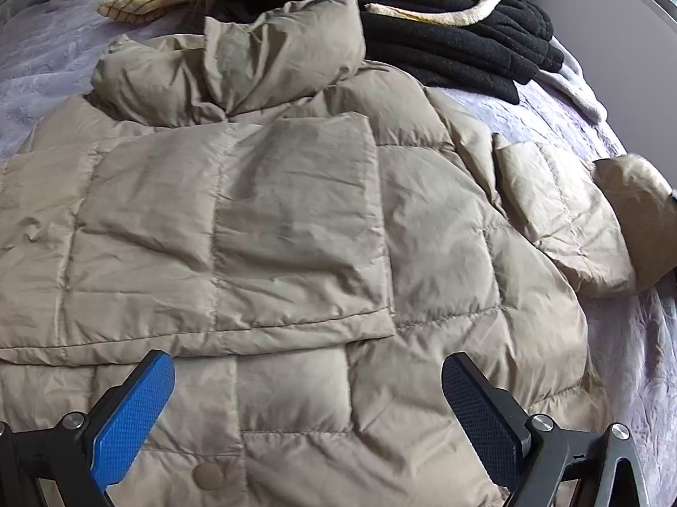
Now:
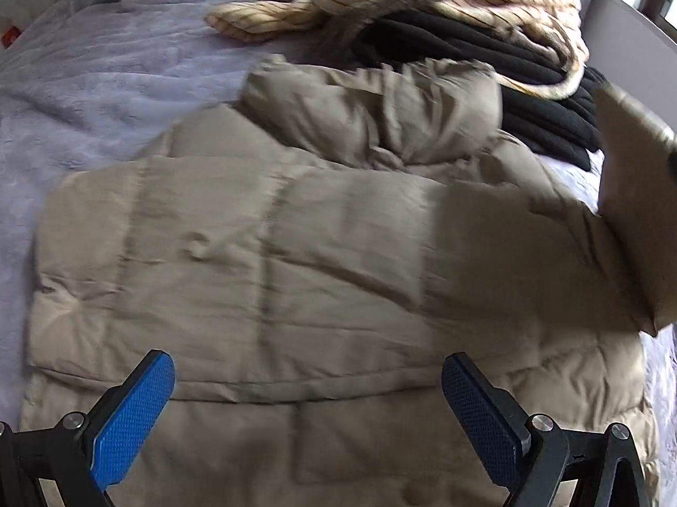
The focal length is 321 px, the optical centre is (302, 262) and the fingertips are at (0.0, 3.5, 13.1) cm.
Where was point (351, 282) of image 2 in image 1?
[139, 245]
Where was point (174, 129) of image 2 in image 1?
[37, 126]
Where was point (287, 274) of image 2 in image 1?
[83, 244]
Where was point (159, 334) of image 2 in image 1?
[1, 308]
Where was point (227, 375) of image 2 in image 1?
[40, 340]
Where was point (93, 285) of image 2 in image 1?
out of view
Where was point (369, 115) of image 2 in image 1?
[189, 72]
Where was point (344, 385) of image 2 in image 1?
[122, 350]
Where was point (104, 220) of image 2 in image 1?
out of view
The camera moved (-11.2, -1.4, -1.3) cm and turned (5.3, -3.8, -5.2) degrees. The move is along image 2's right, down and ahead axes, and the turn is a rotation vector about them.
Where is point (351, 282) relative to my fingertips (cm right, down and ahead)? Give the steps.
Match in image 1: (139, 245)
Lens distortion: too large to triangulate
Estimated depth ≈ 17.8 cm
Right of the camera = (x - centre x) · depth / focal length = (351 - 302) · 17.8 / 321 = 2.7 cm
Down from the camera = (y - centre y) · depth / focal length = (282 - 262) · 17.8 / 321 = 1.1 cm
Offset = (right, down, depth) - fingertips = (2.7, 1.1, 17.8) - (0.0, 3.5, 13.1) = (2.7, -2.4, 4.7) cm
If I closed now, would that point be between the fingertips? no
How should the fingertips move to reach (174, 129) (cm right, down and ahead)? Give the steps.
Match in image 1: (37, 126)
Lens distortion: too large to triangulate
Estimated depth ≈ 24.6 cm
Right of the camera ≈ -11.1 cm
Down from the camera ≈ -11.5 cm
Offset = (right, down, depth) - fingertips = (-11.1, -11.5, 24.6) - (0.0, 3.5, 13.1) = (-11.1, -15.0, 11.5) cm
If I closed now, would that point be between the fingertips? no
